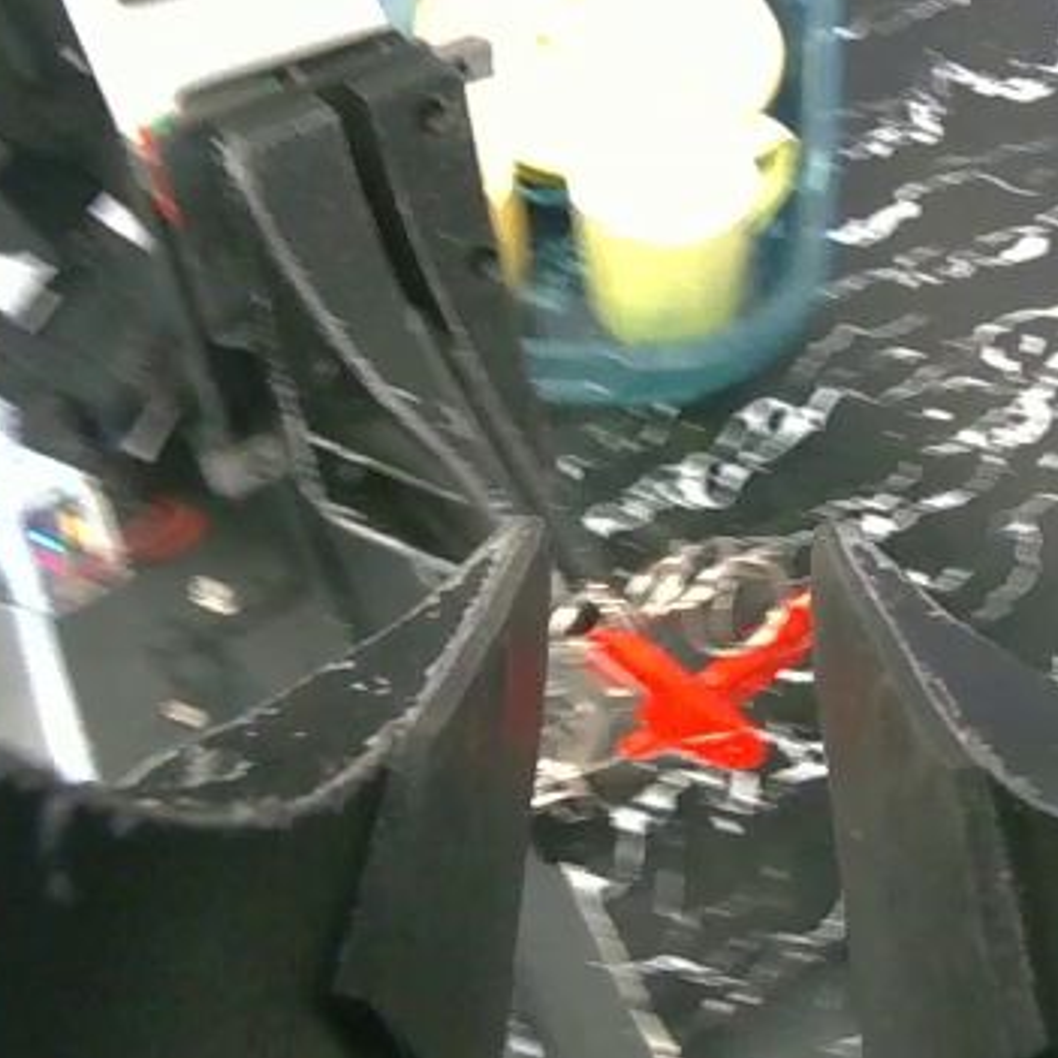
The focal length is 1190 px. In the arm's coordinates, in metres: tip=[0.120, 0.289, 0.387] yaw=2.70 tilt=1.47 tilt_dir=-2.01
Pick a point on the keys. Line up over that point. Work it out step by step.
Keys: pixel (688, 700)
Spot straight below the gripper: (721, 990)
Offset right in the image ≈ -0.003 m
Offset up in the image ≈ 0.018 m
Image right, in the arm's axes = (cos(yaw), sin(yaw)) = (cos(2.70), sin(2.70)) = (-0.904, 0.427)
Image up, in the arm's axes = (-sin(yaw), cos(yaw)) = (-0.427, -0.904)
Move = offset right × image right + offset up × image up = -0.003 × (-0.904, 0.427) + 0.018 × (-0.427, -0.904) = (-0.005, -0.018) m
Goal = tip + move = (0.120, 0.289) + (-0.005, -0.018) = (0.115, 0.271) m
Length of the move = √((-0.005)² + (-0.018)²) = 0.019 m
Lined up to begin with (within 0.02 m)? 0.019 < 0.02, so yes
